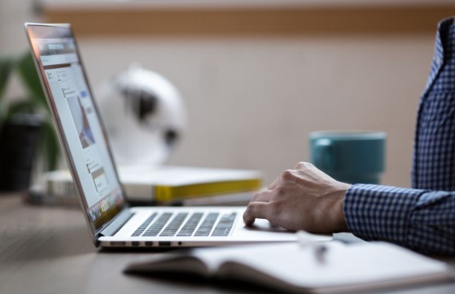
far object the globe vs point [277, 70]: point [277, 70]
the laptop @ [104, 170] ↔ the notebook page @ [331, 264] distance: 38 centimetres
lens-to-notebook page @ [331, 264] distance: 80 centimetres
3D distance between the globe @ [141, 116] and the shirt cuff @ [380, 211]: 77 centimetres
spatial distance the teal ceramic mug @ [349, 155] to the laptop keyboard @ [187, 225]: 28 centimetres
